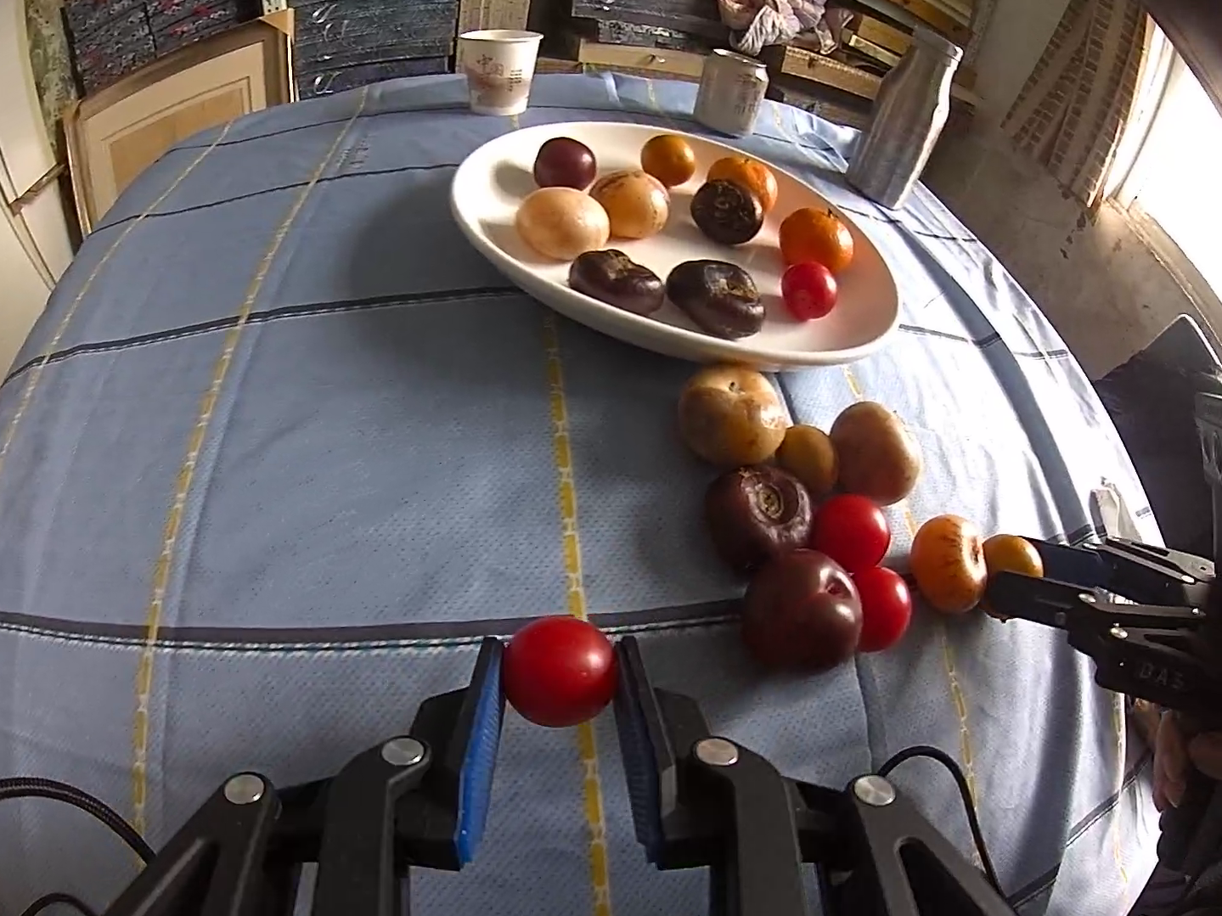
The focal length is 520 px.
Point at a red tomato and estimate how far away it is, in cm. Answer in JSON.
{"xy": [559, 682], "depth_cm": 10.7}
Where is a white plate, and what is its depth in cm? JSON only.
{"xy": [863, 340], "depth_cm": 20.6}
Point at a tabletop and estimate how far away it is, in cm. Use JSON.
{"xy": [311, 442], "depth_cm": 18.9}
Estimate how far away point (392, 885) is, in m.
0.051
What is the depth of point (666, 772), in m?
0.076
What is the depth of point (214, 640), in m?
0.150
